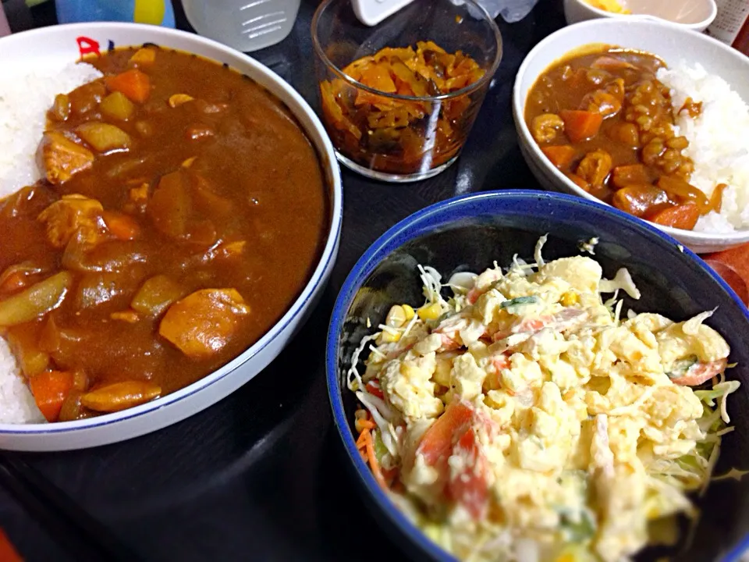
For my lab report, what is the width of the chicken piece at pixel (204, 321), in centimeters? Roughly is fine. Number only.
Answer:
3
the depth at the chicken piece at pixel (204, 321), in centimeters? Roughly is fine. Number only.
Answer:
42
